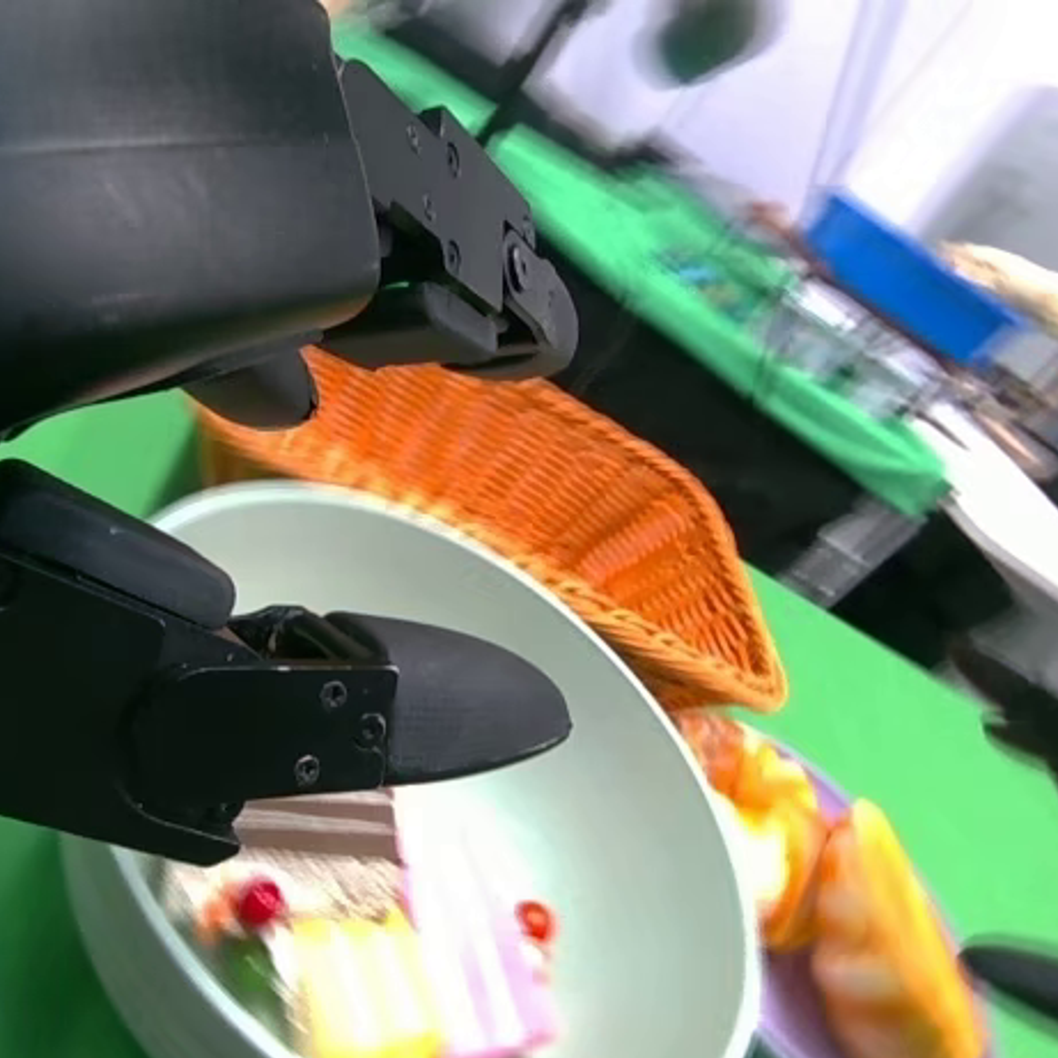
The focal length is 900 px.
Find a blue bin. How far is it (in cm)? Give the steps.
Position in the image: (887, 269)
Endpoints: (817, 221), (994, 344)
Span in the image = √((994 - 817)² + (344 - 221)²) = 216 px
True span ≈ 24.2 cm
Distance from the camera = focal length × true span / span in the image = 900 × 24.2 / 216 = 100.8 cm
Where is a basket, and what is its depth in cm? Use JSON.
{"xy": [515, 464], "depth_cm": 51.0}
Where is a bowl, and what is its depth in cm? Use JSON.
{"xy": [611, 825], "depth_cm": 31.3}
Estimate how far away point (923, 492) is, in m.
1.020
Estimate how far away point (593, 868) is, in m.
0.308
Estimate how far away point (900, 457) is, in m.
1.001
